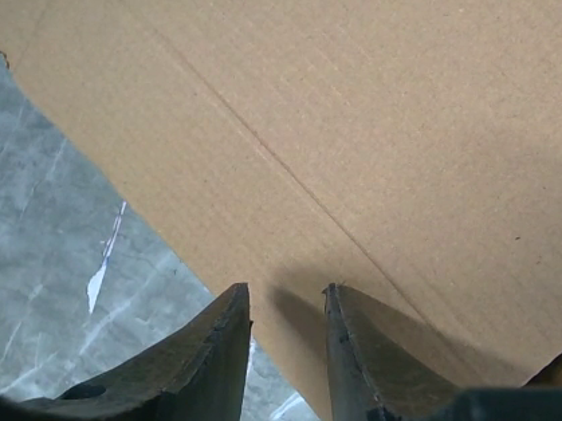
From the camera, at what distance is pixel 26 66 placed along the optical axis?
0.590ft

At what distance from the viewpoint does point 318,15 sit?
14.5 cm

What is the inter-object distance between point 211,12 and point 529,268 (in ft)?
0.37

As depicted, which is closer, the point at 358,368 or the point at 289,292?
the point at 358,368

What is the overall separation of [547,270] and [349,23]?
0.08 metres

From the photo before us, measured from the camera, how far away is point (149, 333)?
0.759 ft

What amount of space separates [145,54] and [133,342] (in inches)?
5.13

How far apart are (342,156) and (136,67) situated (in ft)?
0.23

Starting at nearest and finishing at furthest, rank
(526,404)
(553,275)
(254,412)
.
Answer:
(526,404), (553,275), (254,412)

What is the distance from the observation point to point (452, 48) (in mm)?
132

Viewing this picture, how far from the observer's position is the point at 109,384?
0.261 feet

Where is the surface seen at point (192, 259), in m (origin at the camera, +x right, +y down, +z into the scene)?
(-0.027, 0.015, 0.165)

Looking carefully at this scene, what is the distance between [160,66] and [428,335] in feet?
0.36

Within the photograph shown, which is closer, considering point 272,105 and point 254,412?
point 272,105

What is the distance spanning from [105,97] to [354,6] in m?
0.08

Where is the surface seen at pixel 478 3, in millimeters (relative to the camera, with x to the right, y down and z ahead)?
(49, -51, 130)

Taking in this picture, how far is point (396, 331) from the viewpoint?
0.460 feet

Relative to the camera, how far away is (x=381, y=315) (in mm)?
142

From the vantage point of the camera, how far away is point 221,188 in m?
0.16

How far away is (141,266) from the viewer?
23.1 cm

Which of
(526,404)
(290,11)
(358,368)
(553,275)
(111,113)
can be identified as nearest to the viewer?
(526,404)

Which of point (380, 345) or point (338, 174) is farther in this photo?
point (338, 174)

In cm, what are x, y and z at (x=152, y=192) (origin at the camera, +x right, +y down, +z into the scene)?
(-4.0, -0.6, 16.8)
